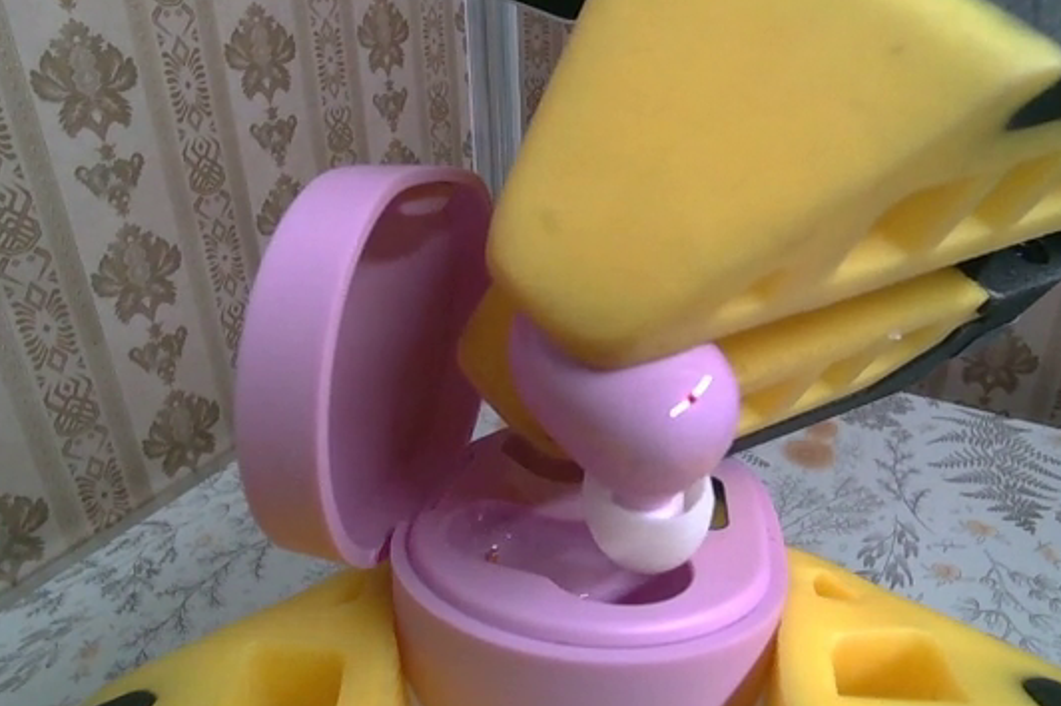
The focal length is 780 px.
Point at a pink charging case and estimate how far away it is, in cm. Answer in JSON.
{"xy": [575, 671], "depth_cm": 6.7}
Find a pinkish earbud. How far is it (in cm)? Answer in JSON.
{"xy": [651, 427], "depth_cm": 5.9}
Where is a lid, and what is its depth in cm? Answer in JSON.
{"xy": [357, 407], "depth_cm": 8.0}
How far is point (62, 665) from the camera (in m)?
0.442
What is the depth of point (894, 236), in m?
0.064
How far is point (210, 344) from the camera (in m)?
0.624
